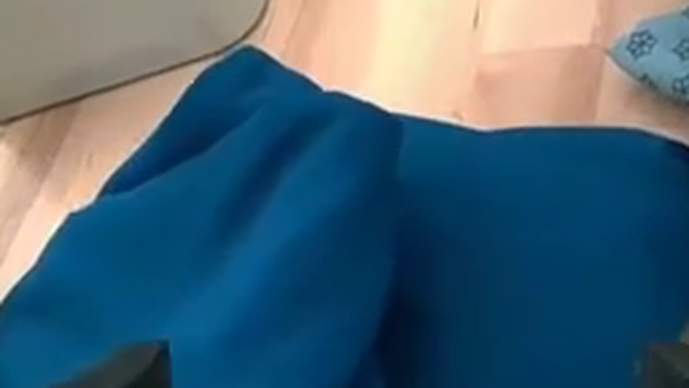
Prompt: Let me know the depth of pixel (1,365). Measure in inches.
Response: 9.6 inches

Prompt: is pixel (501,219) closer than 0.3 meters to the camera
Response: yes

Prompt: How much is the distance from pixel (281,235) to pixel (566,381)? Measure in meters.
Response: 0.074 meters

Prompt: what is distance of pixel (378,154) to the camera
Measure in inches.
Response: 7.9 inches

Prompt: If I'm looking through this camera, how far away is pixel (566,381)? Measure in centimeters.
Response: 20.0 centimeters

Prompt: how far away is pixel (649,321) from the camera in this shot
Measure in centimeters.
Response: 20.7 centimeters

